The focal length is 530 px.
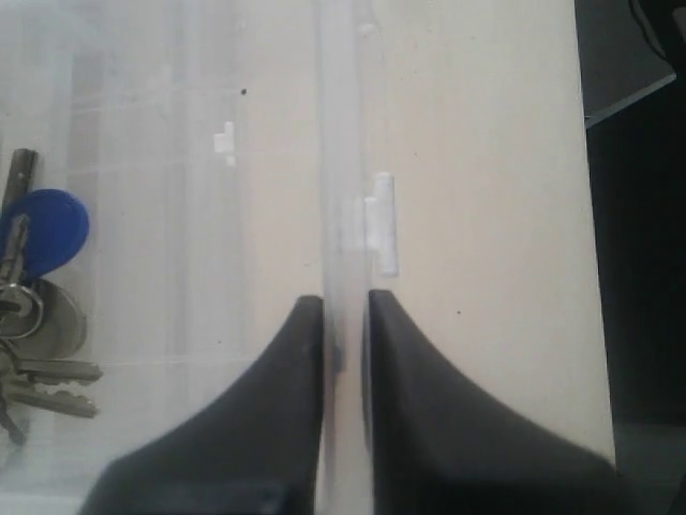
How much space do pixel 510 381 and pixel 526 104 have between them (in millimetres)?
166

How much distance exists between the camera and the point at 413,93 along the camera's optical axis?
342 mm

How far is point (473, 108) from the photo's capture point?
334 mm

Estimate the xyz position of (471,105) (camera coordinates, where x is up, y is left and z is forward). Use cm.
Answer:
(8.1, -8.2, 33.5)

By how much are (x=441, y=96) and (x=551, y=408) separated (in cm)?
19.5

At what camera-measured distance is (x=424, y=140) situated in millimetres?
332

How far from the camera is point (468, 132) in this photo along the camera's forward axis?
0.33 metres

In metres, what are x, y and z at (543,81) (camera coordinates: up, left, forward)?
(0.094, -0.125, 0.328)

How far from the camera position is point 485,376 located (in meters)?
0.29

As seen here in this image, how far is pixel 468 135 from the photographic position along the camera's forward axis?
1.078 ft

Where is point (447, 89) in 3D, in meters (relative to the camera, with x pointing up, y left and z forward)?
(0.093, -0.069, 0.341)

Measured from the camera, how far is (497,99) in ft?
1.09

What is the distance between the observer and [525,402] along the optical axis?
0.921ft

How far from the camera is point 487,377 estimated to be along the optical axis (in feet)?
0.94
